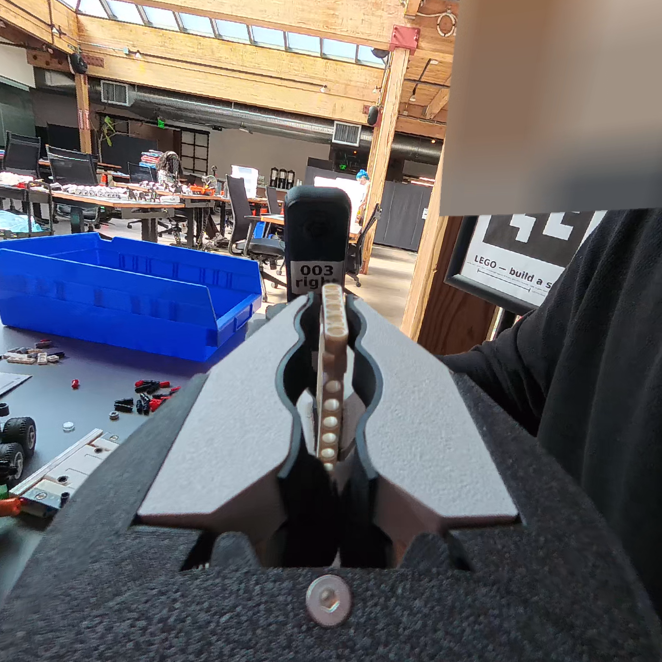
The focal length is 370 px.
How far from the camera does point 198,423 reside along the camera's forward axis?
8.1 cm

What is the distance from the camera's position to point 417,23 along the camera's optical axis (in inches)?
176.33

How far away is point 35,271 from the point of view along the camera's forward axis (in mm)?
445

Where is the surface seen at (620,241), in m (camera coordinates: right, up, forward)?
(0.220, 0.067, 0.284)

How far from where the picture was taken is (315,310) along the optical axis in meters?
0.125

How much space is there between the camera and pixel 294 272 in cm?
27.6

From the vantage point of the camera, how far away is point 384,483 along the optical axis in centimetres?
6.9

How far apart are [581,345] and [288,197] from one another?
24.7 cm

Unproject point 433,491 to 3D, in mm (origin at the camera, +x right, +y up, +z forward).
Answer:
(19, -29, 67)

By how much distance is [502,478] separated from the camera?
69 mm

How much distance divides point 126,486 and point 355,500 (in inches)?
2.33

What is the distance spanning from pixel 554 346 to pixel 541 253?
0.279 metres

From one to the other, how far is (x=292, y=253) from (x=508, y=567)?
0.235 m

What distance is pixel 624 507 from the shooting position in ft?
0.703

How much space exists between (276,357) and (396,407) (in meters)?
0.036

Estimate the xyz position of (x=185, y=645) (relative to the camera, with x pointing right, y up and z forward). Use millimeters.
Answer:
(-18, -39, 45)

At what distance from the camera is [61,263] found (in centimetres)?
43.7

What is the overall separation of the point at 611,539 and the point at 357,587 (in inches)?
1.70
